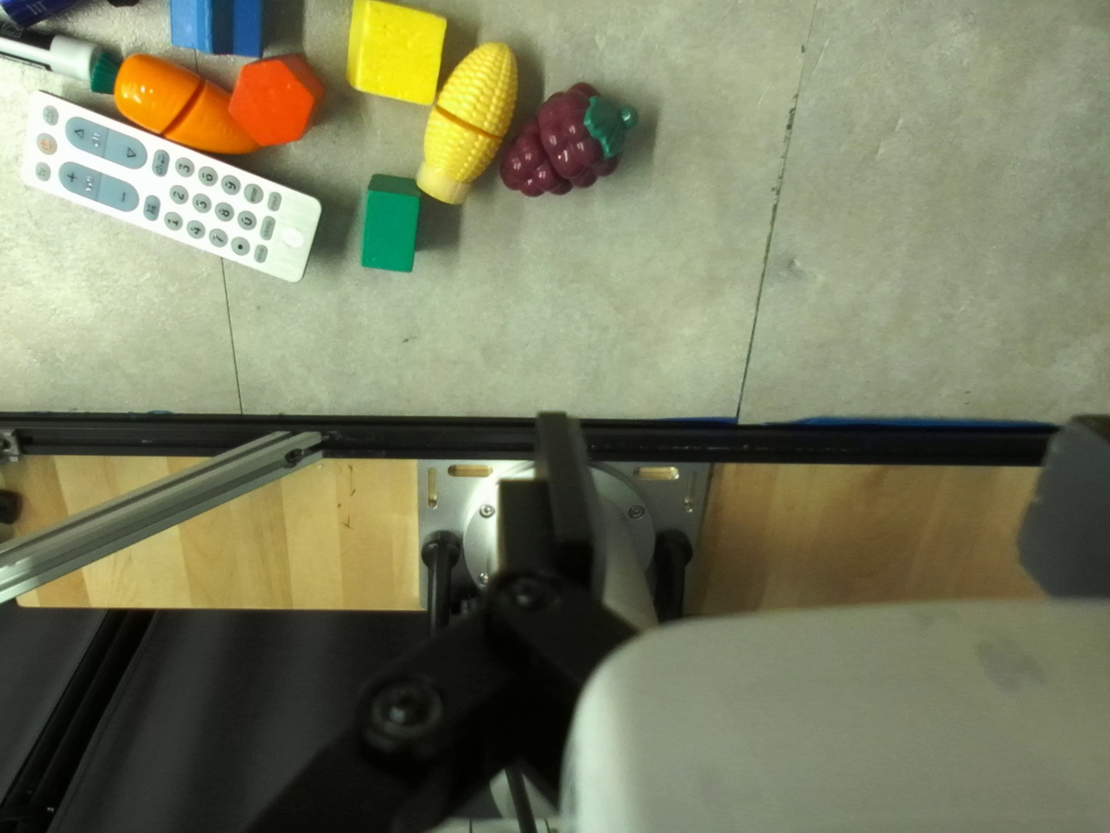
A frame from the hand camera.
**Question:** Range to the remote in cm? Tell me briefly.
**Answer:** Estimated at 41.7 centimeters.

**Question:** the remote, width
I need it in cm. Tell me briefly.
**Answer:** Just about 4.7 centimeters.

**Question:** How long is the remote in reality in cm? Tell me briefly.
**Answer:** About 14.8 centimeters.

